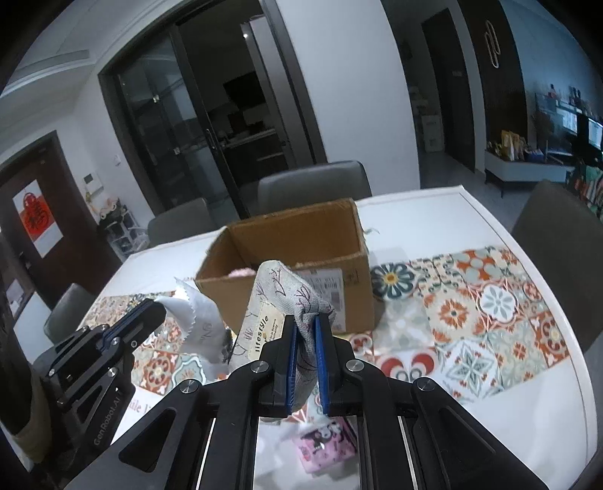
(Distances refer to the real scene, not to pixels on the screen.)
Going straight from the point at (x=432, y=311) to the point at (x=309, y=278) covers 21.4 centimetres.
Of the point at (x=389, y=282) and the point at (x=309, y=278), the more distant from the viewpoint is the point at (x=389, y=282).
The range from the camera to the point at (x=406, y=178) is 137.0 centimetres.
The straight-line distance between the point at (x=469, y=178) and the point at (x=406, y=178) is 141.7 centimetres.
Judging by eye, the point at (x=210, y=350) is 17.7 centimetres from the camera.
